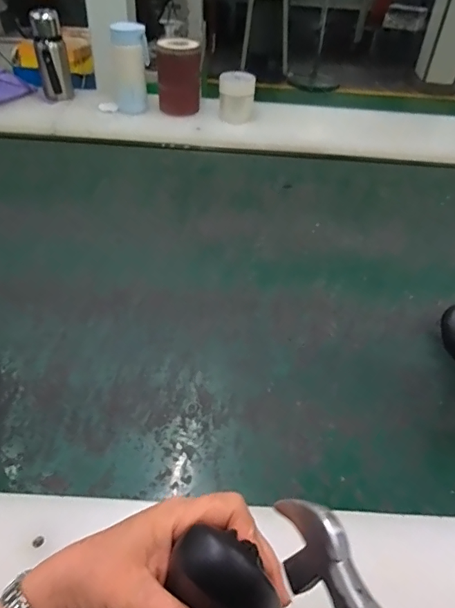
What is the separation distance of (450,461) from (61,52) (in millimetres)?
1170

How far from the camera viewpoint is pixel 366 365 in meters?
0.614

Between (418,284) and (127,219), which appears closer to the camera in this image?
(418,284)

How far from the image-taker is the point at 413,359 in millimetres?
629

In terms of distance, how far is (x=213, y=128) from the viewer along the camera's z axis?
1.107 metres

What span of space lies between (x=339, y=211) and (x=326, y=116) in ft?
1.345

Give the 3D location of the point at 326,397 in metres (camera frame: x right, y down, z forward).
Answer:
(0.124, 0.118, 0.573)

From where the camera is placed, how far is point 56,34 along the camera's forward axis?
107.5 cm

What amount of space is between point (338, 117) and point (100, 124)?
608 mm

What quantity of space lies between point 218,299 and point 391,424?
30.0 cm

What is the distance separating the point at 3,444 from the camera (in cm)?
50.2

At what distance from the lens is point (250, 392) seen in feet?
1.858

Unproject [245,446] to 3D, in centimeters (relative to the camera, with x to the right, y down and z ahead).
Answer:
(2.1, 16.0, 51.2)

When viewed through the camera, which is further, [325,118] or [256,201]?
[325,118]

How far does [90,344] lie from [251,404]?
238 mm

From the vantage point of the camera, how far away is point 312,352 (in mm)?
623

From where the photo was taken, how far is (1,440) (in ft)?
1.660

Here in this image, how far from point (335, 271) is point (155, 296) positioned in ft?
0.983

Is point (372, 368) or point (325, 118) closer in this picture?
point (372, 368)

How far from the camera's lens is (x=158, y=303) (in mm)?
685

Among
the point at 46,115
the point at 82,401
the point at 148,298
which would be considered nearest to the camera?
the point at 82,401

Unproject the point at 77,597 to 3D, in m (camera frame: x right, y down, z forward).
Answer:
(-0.085, 0.166, 0.257)

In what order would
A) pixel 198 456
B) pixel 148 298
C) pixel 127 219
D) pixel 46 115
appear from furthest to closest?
pixel 46 115
pixel 127 219
pixel 148 298
pixel 198 456
